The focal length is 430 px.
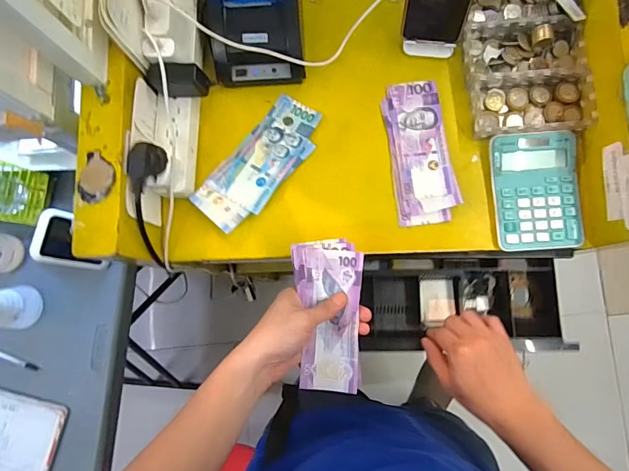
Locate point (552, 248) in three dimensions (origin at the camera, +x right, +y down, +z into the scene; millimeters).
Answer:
(295, 16, 509)

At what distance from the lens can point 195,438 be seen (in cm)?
40.2

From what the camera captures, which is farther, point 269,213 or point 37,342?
point 37,342

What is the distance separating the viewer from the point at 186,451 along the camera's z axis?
395 millimetres

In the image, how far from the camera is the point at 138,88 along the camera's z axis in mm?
505

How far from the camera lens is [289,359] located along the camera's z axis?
44.7 centimetres

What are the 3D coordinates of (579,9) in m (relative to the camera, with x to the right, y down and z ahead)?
(0.332, -0.282, 0.511)

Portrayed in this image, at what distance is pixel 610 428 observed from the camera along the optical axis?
4.285ft

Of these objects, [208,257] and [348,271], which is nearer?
[348,271]

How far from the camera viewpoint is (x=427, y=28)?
61.1cm

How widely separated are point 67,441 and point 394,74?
767mm

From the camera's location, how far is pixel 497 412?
0.43 meters

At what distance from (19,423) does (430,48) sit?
862 millimetres

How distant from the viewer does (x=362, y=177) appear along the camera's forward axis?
0.55 meters

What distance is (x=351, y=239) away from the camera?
1.785 feet

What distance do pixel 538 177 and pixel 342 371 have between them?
336 mm

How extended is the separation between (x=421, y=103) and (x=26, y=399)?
78.6cm

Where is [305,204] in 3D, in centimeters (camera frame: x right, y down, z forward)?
(-0.9, -4.1, 55.7)

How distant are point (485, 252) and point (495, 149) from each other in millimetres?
130

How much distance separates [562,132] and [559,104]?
1.78 inches

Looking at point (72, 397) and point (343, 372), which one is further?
point (72, 397)

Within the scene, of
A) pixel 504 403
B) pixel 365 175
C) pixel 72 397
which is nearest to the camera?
pixel 504 403

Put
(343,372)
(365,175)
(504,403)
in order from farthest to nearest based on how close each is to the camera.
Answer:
(365,175) → (343,372) → (504,403)
